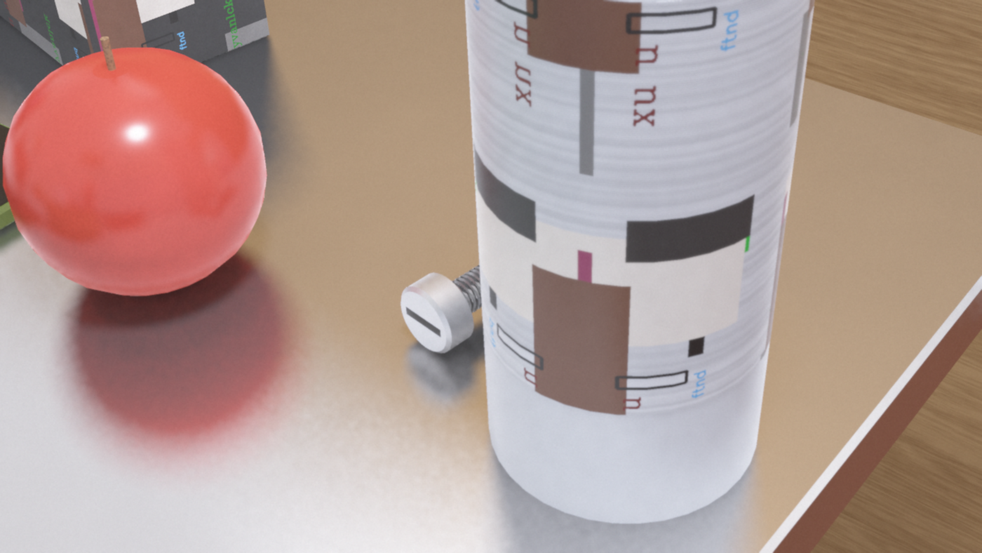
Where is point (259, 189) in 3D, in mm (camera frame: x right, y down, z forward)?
(-73, -27, 406)

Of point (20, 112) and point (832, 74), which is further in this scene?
point (832, 74)

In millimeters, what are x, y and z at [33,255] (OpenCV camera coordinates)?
(-156, -7, 440)

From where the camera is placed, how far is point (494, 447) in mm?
359

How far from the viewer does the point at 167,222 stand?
0.379 meters

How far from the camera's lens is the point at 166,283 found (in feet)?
1.304

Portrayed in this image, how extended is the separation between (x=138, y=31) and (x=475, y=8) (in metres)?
0.279

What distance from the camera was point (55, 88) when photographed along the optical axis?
1.261 ft

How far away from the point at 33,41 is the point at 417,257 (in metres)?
0.234

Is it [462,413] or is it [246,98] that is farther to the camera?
[246,98]

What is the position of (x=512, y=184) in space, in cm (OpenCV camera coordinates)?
(0.5, -2.0, 28.7)

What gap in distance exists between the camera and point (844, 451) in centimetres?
35.7

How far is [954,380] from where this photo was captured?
64.8 centimetres

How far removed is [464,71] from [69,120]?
0.627ft

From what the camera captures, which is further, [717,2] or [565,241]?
[565,241]

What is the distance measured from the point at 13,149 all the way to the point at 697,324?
0.214 metres

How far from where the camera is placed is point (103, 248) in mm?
380

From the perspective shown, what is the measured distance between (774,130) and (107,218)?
19.8cm

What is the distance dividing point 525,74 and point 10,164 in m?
0.192

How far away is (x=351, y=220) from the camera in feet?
1.471

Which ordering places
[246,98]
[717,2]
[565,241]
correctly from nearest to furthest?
[717,2]
[565,241]
[246,98]

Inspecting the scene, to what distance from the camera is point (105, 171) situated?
37.1cm

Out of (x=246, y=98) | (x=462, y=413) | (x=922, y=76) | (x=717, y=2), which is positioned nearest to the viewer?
(x=717, y=2)
